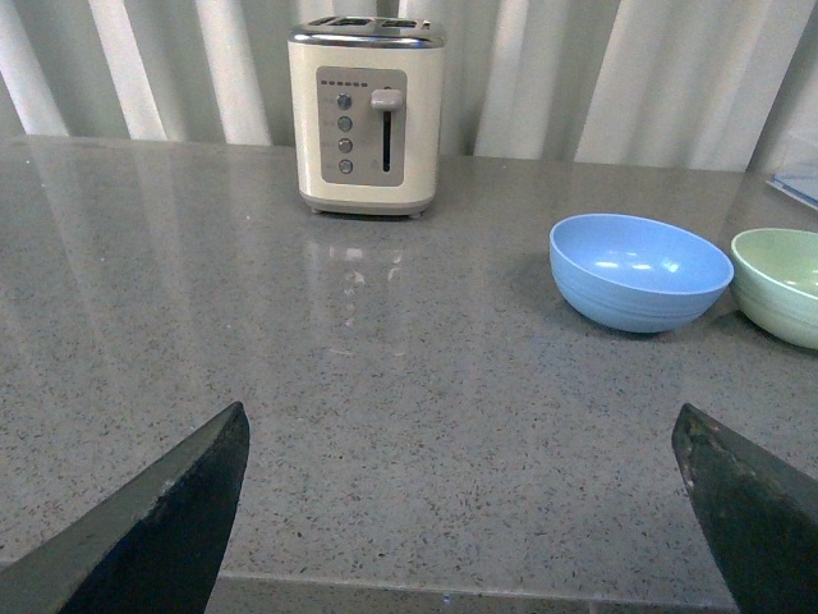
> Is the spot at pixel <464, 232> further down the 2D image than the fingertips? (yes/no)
No.
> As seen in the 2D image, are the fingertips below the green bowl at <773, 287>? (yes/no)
Yes.
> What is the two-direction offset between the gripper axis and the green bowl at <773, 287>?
0.252 meters to the right, 0.094 meters down.
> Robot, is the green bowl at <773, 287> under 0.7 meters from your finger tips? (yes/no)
Yes.
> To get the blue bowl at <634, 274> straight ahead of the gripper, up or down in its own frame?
Down.
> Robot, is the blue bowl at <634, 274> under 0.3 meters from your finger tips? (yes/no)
No.
